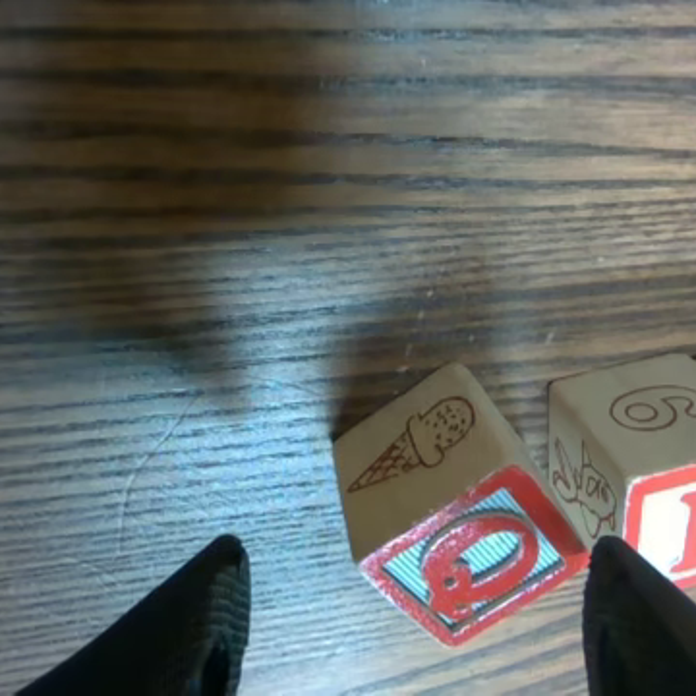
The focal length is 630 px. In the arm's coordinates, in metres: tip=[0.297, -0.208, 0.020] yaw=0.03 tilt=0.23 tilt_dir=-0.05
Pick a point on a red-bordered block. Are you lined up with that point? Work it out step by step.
Red-bordered block: pixel (493, 550)
Spot straight below the gripper: (400, 564)
Error right in the image: about 0.015 m
Error up in the image: about 0.001 m
Image right, in the arm's axes = (cos(yaw), sin(yaw)) = (cos(0.03), sin(0.03)) = (1.000, 0.030)
Image up, in the arm's axes = (-sin(yaw), cos(yaw)) = (-0.030, 1.000)
Move = error right * image right + error up * image up = 0.015 * (1.000, 0.030) + 0.001 * (-0.030, 1.000) = (0.015, 0.001) m
New position = tip + move = (0.297, -0.208) + (0.015, 0.001) = (0.312, -0.207) m
Length of the move = sqrt(0.015^2 + 0.001^2) = 0.015 m
Lined up (within 0.02 m)? 0.015 < 0.02, so yes
